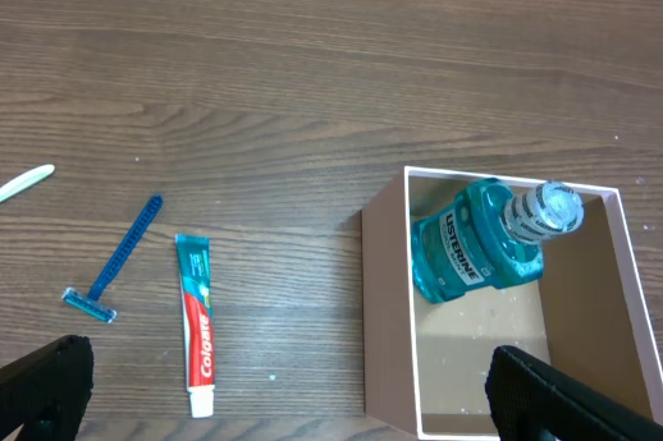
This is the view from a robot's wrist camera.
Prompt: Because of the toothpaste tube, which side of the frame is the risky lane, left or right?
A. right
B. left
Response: B

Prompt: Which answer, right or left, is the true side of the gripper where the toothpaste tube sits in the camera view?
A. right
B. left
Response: B

